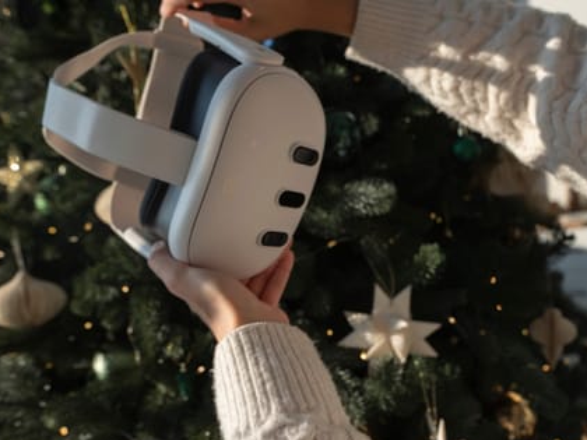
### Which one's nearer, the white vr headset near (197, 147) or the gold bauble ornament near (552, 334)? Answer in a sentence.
Between the white vr headset near (197, 147) and the gold bauble ornament near (552, 334), the lens is nearest to the white vr headset.

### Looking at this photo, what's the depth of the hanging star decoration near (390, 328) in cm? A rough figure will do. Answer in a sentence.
The z-distance from the camera to the hanging star decoration near (390, 328) is 105 centimeters.

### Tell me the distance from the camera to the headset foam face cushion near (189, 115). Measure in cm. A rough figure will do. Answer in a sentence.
The headset foam face cushion near (189, 115) sits 86 centimeters from the camera.

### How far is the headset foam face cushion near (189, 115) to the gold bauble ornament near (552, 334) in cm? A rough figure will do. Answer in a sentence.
The headset foam face cushion near (189, 115) and the gold bauble ornament near (552, 334) are 59 centimeters apart.

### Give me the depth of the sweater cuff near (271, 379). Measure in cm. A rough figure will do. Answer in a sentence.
The camera is separated from the sweater cuff near (271, 379) by 77 centimeters.

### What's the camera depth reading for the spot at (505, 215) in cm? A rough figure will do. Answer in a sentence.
The range from the camera to the spot at (505, 215) is 125 centimeters.

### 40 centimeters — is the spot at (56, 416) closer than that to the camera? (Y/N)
N

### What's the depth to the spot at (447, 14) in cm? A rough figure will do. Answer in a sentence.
The spot at (447, 14) appears at a camera distance of 91 centimeters.

